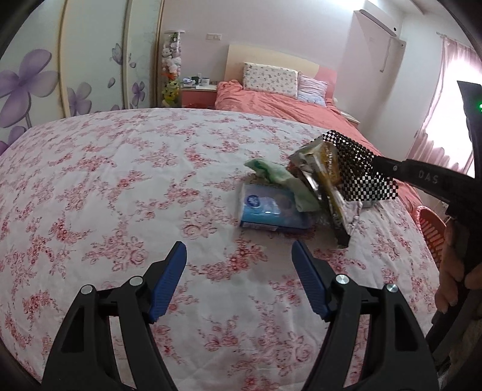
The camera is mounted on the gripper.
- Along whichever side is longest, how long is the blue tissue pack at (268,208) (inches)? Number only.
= 2.9
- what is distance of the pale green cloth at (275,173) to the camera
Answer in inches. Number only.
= 8.0
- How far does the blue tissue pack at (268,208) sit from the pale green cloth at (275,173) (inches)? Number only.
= 1.6
